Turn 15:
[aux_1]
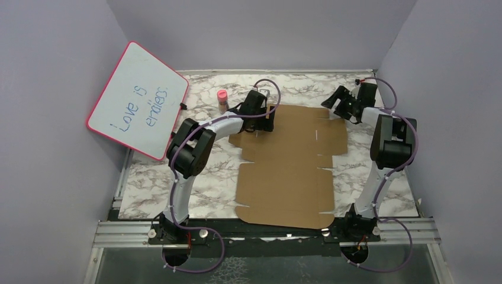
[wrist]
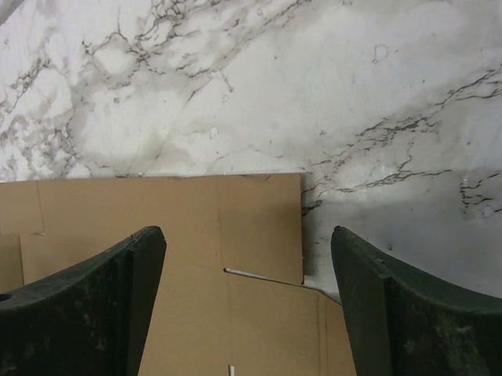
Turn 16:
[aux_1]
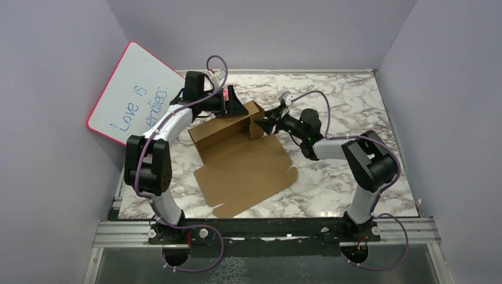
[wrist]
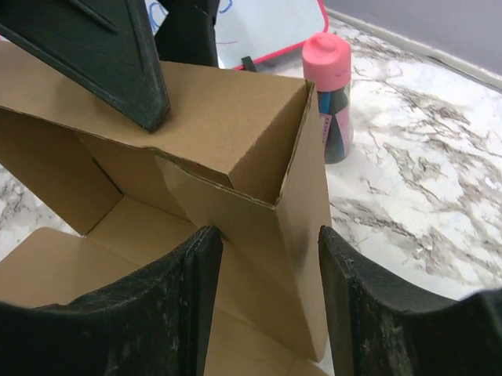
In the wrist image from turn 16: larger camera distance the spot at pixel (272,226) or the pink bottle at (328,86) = pink bottle at (328,86)
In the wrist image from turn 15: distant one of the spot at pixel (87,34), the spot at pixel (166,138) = spot at pixel (87,34)
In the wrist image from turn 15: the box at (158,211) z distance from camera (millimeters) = 245
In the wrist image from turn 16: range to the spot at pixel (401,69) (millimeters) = 453
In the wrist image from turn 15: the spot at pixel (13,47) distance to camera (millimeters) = 377
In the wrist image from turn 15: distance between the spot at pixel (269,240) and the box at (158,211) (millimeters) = 95
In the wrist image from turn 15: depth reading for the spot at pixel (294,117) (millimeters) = 173
